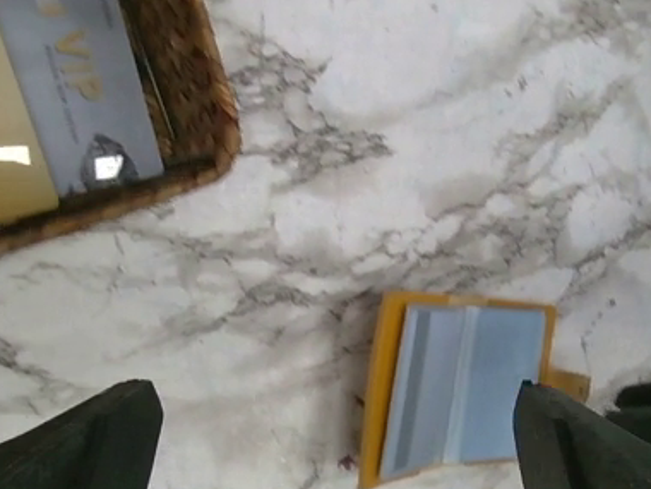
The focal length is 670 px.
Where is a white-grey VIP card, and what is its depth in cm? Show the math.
Position in the image: (60, 21)
Endpoints: (21, 87), (133, 55)
Size in the image = √((133 − 21)² + (87 − 55)²) = 116 px
Actual size ≈ 4.6 cm
Depth = focal length × actual size ÷ size in the image = 670 × 4.6 ÷ 116 = 26.6 cm
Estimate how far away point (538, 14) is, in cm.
40.1
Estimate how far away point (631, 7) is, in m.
0.44
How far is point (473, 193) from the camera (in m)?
0.39
